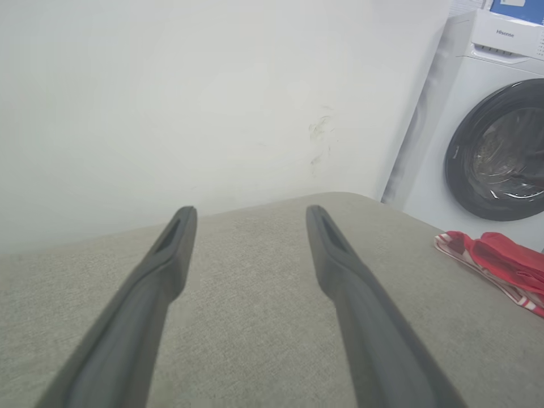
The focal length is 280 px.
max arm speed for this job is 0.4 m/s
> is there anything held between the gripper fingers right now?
no, the gripper fingers are empty.
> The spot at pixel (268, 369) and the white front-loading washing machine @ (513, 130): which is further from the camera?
white front-loading washing machine @ (513, 130)
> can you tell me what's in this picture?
two grey gripper fingers reach over a mostly bare grey-beige surface, with a red and white cloth and a white front-loading washing machine off to the right against a pale wall.
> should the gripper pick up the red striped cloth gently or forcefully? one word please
gently
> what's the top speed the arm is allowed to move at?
0.4 m/s
